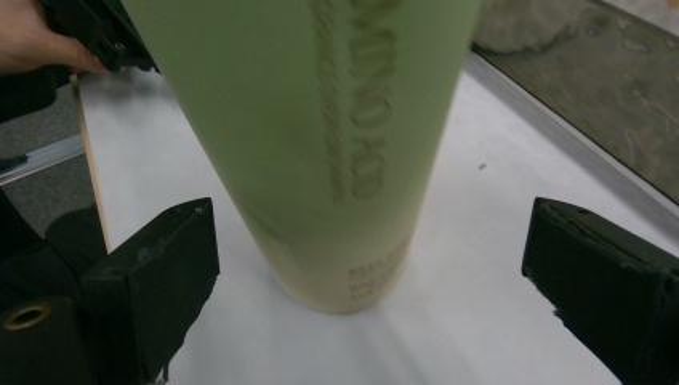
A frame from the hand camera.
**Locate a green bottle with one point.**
column 321, row 145

